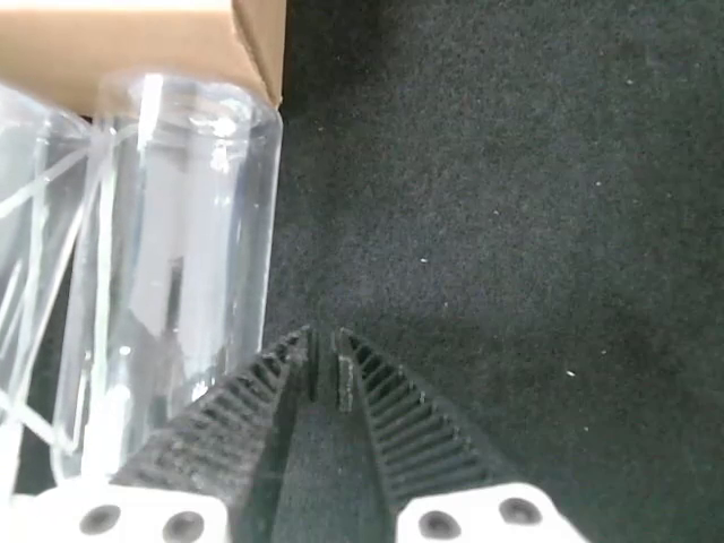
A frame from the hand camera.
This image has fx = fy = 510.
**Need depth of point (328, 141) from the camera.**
139 mm.

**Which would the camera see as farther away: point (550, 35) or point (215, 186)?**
Point (550, 35).

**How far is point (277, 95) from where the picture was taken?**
136 mm.

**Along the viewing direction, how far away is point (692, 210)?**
134 mm.

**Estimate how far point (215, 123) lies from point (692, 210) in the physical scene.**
122 mm.

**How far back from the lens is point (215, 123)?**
115 mm.

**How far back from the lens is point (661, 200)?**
135 mm.

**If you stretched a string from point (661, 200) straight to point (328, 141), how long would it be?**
89 mm.

